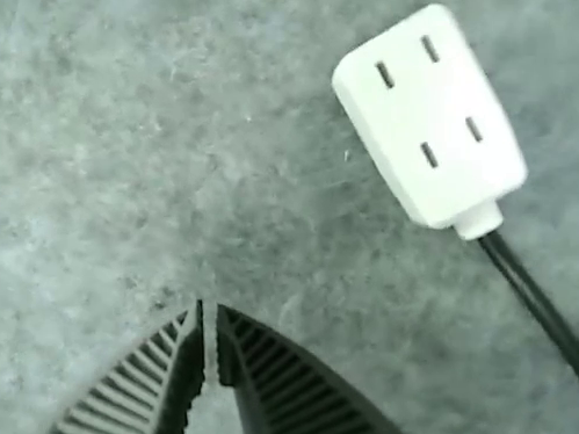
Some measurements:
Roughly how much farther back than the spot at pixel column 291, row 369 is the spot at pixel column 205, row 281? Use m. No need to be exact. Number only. 0.03
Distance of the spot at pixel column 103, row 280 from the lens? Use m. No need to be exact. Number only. 0.14
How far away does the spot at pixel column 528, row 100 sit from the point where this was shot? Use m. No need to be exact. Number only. 0.14
